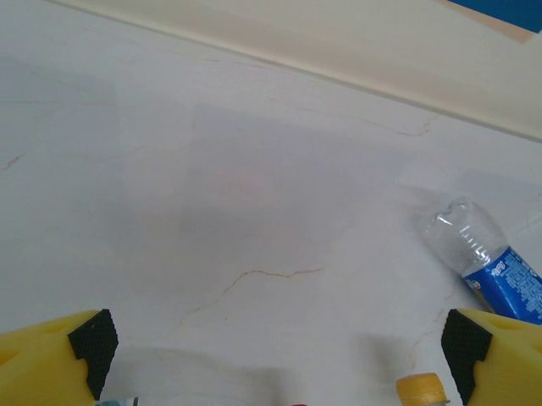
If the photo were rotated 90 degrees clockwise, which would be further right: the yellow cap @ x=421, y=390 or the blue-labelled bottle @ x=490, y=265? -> the blue-labelled bottle
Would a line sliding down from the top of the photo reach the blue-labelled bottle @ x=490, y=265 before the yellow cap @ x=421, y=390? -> yes
